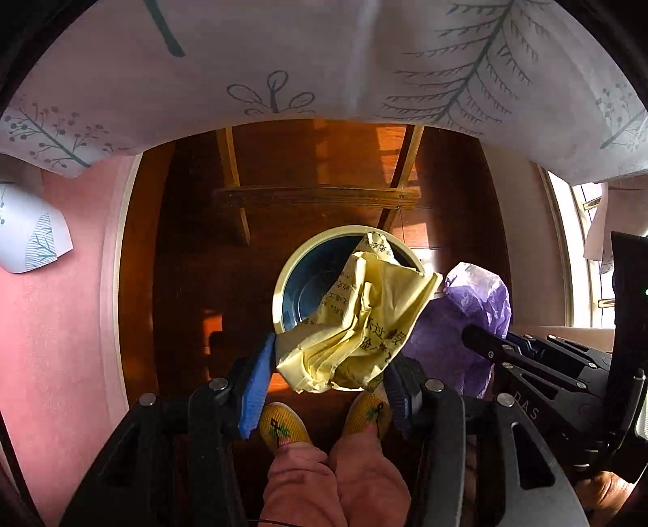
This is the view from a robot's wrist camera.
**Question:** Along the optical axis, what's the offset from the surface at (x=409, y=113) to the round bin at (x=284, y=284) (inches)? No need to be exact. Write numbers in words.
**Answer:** nine inches

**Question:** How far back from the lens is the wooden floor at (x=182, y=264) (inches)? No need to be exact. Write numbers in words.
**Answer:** twenty-three inches

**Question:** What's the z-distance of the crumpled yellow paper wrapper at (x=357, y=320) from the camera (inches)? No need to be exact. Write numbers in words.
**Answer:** four inches

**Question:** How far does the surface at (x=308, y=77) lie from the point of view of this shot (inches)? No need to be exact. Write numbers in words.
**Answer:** three inches

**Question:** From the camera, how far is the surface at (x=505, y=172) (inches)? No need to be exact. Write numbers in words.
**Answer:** twenty-one inches

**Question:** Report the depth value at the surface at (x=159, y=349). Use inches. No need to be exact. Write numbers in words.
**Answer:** twenty-one inches

